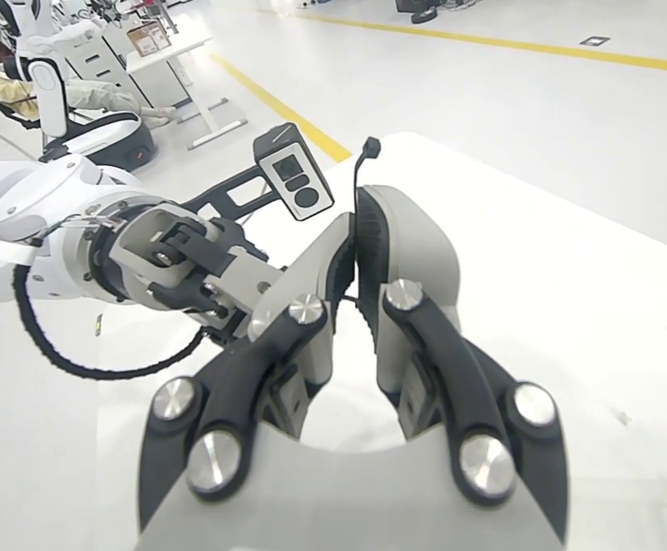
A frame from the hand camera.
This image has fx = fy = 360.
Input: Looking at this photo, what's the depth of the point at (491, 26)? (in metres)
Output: approx. 2.372 m
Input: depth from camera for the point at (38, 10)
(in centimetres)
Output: approx. 192.9 cm
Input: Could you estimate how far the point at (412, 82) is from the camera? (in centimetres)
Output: approx. 221.5 cm
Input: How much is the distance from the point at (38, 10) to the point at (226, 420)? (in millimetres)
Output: approx. 2965 mm
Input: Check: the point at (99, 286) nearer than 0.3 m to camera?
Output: yep
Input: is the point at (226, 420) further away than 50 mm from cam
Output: yep
